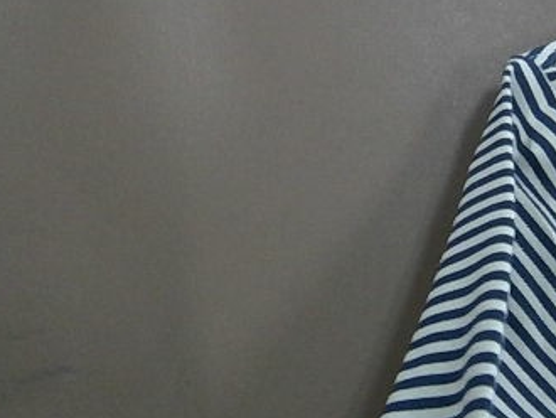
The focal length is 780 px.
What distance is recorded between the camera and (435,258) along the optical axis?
24.8cm

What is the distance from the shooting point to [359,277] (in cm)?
24.4

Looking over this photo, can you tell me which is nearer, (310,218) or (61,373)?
(61,373)

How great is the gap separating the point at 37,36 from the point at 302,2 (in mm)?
89

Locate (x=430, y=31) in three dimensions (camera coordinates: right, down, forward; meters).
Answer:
(0.055, -0.064, 0.276)

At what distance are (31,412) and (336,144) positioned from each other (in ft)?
0.398

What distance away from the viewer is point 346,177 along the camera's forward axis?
0.834 feet

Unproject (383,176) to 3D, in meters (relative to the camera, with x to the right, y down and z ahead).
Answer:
(0.035, -0.011, 0.256)

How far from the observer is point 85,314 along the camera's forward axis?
0.763 ft

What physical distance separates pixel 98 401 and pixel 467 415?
102 mm

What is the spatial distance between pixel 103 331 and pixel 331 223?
0.076 m

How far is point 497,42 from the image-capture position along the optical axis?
0.910 ft

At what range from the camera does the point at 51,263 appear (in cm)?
23.6

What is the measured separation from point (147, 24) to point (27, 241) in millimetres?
83

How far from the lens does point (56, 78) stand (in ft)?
0.840

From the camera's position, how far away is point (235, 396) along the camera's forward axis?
0.750 ft

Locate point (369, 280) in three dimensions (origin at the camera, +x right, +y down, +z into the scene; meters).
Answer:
(0.029, 0.022, 0.244)

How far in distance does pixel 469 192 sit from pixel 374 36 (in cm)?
6.8

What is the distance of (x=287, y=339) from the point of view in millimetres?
235

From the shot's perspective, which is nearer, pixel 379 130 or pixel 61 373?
pixel 61 373

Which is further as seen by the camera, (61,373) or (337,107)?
(337,107)
